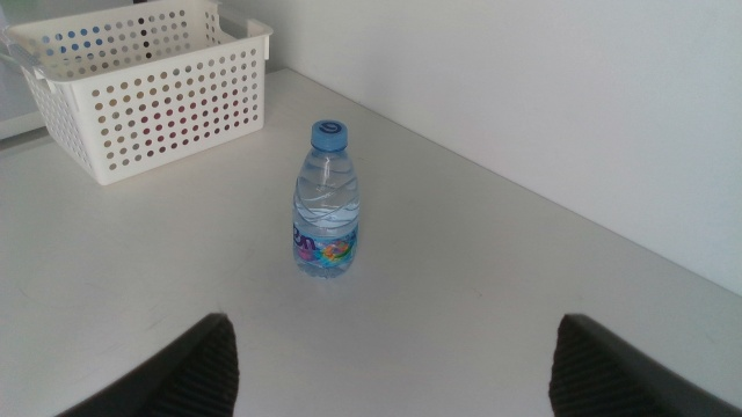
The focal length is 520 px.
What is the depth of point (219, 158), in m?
0.685
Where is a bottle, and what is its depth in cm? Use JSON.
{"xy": [326, 195], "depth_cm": 45.8}
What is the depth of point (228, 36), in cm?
73.7
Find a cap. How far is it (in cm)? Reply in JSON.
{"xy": [328, 129], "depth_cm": 43.9}
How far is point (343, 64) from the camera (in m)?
0.814
